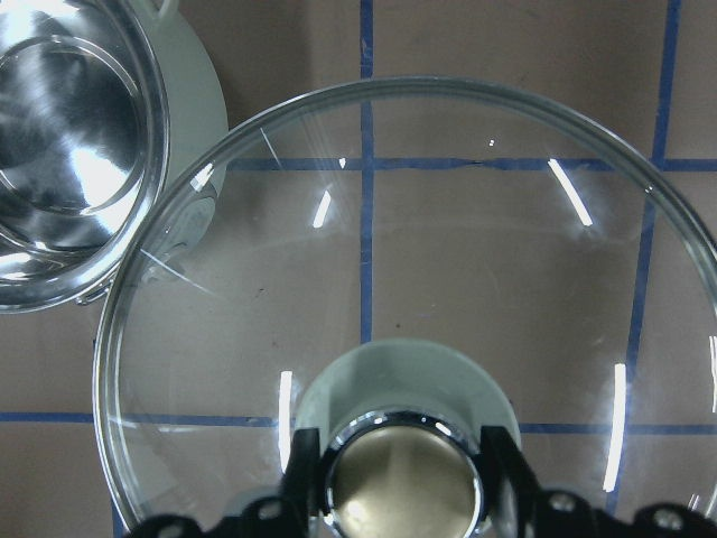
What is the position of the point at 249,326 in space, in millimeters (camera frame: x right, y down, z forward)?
(-96, 51, 430)

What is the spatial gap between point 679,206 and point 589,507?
121 millimetres

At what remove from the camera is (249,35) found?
0.410 metres

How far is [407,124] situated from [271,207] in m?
0.125

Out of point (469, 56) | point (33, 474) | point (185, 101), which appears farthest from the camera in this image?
point (33, 474)

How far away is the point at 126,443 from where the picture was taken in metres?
0.210

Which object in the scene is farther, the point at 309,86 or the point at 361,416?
the point at 309,86

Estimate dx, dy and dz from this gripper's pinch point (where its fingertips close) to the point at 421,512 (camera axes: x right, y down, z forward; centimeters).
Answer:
(0.4, 0.5, -2.4)

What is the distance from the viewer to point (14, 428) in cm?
49.6

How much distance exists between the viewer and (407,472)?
137 millimetres

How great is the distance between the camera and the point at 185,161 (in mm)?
323

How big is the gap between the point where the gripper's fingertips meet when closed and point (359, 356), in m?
0.034

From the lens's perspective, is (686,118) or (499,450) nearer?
(499,450)

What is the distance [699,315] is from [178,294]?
426 millimetres

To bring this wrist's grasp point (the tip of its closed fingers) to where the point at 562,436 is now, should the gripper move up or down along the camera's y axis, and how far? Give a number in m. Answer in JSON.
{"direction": "down", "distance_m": 0.094}

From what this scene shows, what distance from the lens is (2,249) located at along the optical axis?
1.269ft

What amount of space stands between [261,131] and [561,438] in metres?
0.402

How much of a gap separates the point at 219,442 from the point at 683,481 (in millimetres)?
414

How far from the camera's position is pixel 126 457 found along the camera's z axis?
21.0cm

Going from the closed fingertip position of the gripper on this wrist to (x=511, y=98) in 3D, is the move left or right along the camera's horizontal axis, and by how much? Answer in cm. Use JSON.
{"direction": "right", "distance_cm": 4.2}

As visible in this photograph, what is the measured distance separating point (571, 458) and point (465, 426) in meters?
0.385

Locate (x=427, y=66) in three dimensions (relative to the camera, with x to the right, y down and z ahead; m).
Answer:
(0.049, -0.158, 0.410)

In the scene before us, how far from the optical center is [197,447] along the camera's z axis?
16.28 inches

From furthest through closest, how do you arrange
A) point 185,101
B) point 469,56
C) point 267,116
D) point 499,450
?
point 469,56
point 185,101
point 267,116
point 499,450

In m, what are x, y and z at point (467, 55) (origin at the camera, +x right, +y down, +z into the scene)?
(0.080, -0.165, 0.406)

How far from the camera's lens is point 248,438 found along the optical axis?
42.5 centimetres

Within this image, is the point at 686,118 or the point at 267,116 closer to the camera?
the point at 267,116
